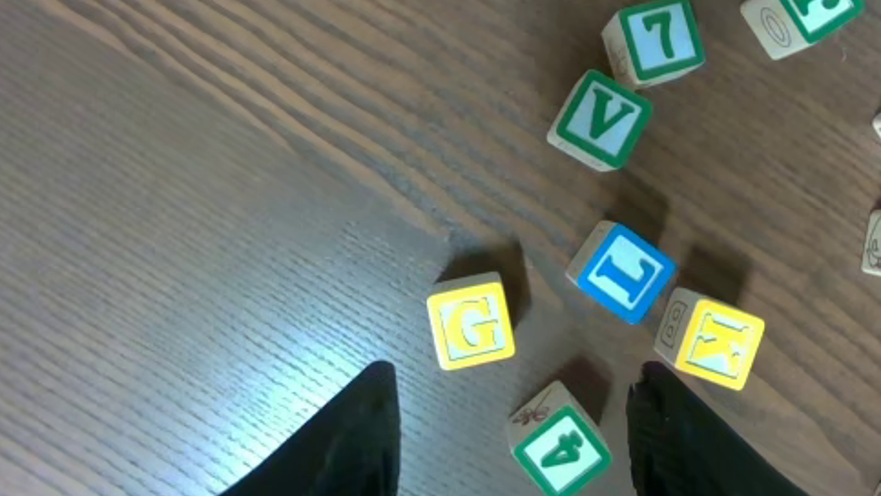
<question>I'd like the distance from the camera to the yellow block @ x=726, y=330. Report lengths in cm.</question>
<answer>Approximately 23.6 cm.</answer>
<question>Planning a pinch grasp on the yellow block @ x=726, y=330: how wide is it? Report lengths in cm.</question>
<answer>About 2.9 cm.</answer>
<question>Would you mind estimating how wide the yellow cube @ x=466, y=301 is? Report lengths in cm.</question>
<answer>Somewhere near 3.0 cm.</answer>
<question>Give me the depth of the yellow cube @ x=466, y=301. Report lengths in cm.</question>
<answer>23.0 cm.</answer>
